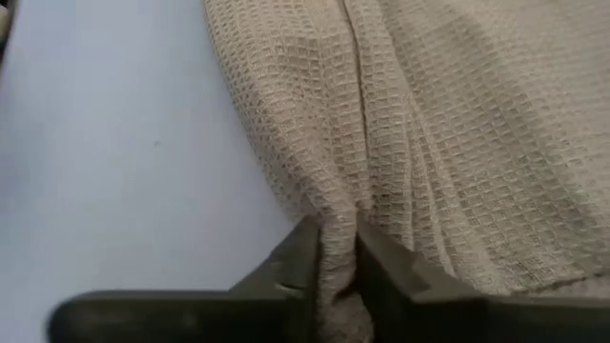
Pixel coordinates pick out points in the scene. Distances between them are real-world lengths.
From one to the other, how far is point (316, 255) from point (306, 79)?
66mm

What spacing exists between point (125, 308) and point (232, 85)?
3.63 inches

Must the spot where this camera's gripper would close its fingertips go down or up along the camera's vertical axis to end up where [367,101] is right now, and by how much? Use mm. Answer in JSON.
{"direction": "up", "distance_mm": 45}

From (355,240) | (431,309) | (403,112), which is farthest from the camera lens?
(403,112)

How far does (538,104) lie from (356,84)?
69 millimetres

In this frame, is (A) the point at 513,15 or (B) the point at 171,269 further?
(A) the point at 513,15

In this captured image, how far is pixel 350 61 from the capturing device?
0.384 ft

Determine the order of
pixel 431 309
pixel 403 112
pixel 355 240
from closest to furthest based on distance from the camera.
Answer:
pixel 431 309
pixel 355 240
pixel 403 112

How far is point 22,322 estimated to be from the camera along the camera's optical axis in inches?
3.82

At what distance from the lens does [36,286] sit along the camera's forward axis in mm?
100

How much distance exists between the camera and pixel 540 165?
0.112 metres

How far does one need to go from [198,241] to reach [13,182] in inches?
3.01

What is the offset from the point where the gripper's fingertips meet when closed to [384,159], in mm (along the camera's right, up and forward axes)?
(17, 23, 1)

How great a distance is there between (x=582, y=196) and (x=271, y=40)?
0.123 meters

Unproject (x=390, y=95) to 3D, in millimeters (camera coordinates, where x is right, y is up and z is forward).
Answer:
(31, 29, 114)

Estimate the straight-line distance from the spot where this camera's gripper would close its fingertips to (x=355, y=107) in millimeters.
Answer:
44

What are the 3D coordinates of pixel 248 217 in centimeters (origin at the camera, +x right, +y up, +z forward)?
(-1.9, -1.4, 10.0)

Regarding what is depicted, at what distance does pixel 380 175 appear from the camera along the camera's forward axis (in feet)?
0.359

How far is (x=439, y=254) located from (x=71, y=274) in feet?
0.399

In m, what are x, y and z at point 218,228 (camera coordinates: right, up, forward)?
(-0.028, -0.018, 0.099)

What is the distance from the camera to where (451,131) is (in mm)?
121

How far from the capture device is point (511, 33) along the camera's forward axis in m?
0.127

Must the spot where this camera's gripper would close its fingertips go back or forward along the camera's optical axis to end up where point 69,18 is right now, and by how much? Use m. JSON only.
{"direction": "forward", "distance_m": 0.025}

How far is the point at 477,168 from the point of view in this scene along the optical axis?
11.7 cm

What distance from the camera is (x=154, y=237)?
0.331ft

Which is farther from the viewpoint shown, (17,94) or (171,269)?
(17,94)
